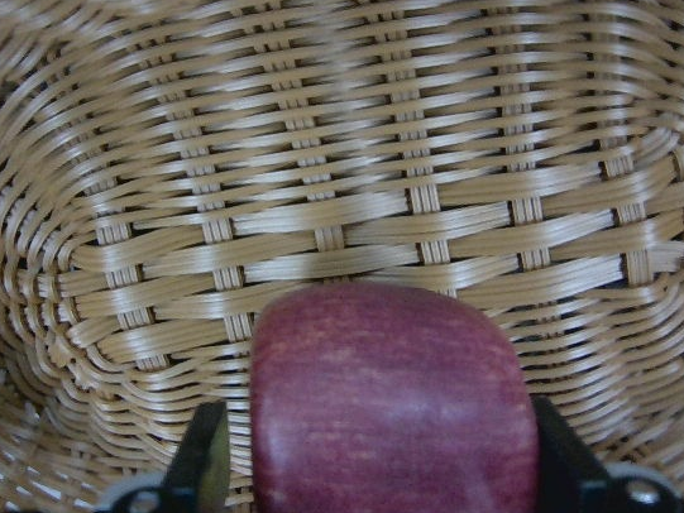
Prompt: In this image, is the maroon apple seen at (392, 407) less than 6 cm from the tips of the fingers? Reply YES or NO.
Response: YES.

